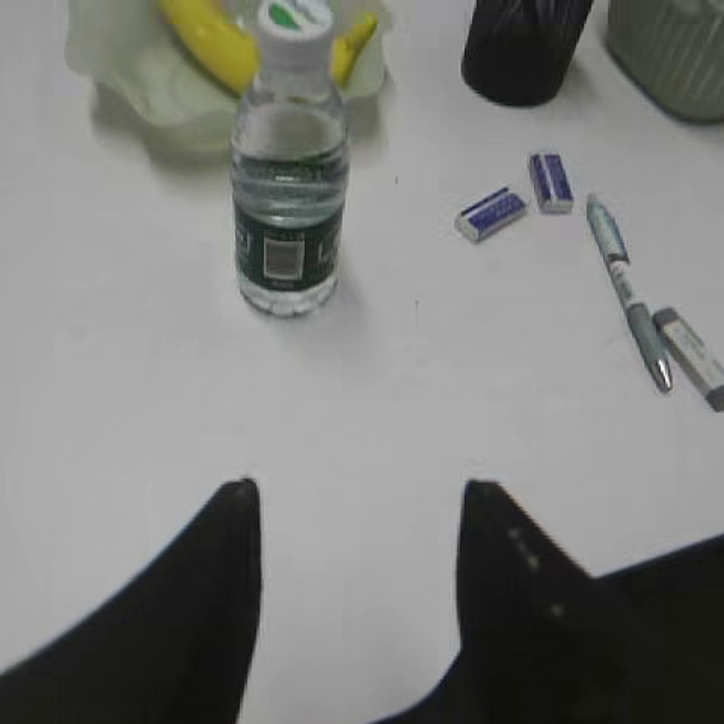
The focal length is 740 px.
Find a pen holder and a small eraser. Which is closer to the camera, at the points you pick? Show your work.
Pen holder: pixel (521, 41), depth ~ 51.0 cm
Small eraser: pixel (682, 340), depth ~ 43.2 cm
Comparison: 43.2 < 51.0
Answer: small eraser
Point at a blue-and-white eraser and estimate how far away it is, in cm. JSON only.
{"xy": [501, 207], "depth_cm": 47.3}
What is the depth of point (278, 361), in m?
0.408
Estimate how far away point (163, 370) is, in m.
0.398
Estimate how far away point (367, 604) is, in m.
0.338
